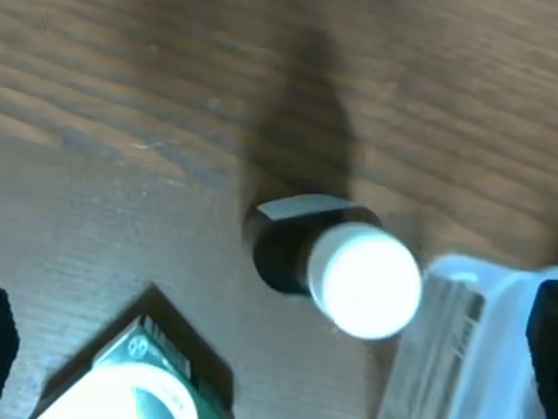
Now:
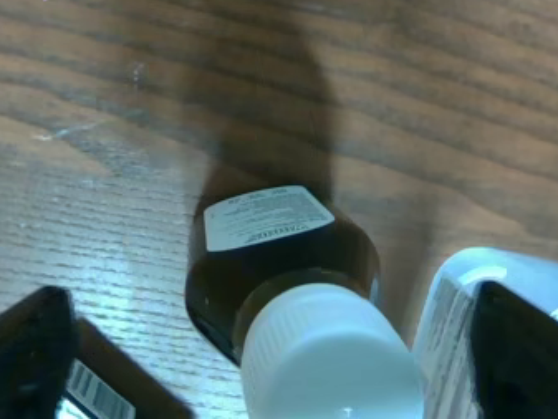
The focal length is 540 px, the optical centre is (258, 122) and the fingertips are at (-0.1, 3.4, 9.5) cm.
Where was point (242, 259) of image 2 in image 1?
[296, 222]
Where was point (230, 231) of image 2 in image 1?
[285, 209]
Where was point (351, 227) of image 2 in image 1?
[369, 211]
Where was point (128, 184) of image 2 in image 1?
[200, 186]
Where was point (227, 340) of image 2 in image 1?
[286, 271]
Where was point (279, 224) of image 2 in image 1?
[319, 206]
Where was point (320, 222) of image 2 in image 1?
[347, 206]
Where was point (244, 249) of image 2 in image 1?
[297, 217]
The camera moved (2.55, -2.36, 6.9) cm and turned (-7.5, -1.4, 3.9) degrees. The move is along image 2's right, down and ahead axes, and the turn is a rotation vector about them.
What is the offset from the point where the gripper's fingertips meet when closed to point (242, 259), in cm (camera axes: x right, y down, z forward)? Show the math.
Same point in image 1: (296, 222)
Lens distortion: small
Without the rotation = (296, 222) rotated by (7.5, 1.4, -3.9) degrees = (313, 147)
Disparity in y = 147 - 259 = -112 px
Pixels from centre = 147 - 122 = 25 px
Depth = (focal length * move down - pixels from centre * move ahead) / disparity = (540 * (-2.36) - 25 * 6.9) / (-112) = (-1274.4 - 172.5) / (-112) = -1446.9 / (-112) = 12.9 cm
Right of the camera = (x - centre x) * depth / focal length = (242 - 258) * 12.9 / 540 = -0.4 cm
Down from the camera = (y - centre y) * depth / focal length = (259 - 122) * 12.9 / 540 = 3.3 cm
Offset = (right, down, depth) - fingertips = (-0.4, 3.3, 12.9) - (-0.1, 3.4, 9.5) = (-0.3, -0.1, 3.4) cm
Is that point where the fingertips would close? no
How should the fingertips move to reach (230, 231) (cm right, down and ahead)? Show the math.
Same point in image 1: (285, 209)
Lens distortion: small
Without the rotation = (285, 209) rotated by (7.5, 1.4, -3.9) degrees = (301, 135)
Disparity in y = 135 - 231 = -96 px
Pixels from centre = 135 - 122 = 13 px
Depth = (focal length * move down - pixels from centre * move ahead) / disparity = (540 * (-2.36) - 13 * 6.9) / (-96) = (-1274.4 - 89.7) / (-96) = -1364.1 / (-96) = 14.2 cm
Right of the camera = (x - centre x) * depth / focal length = (230 - 258) * 14.2 / 540 = -0.7 cm
Down from the camera = (y - centre y) * depth / focal length = (231 - 122) * 14.2 / 540 = 2.9 cm
Offset = (right, down, depth) - fingertips = (-0.7, 2.9, 14.2) - (-0.1, 3.4, 9.5) = (-0.6, -0.5, 4.7) cm
Is that point where the fingertips would close? no
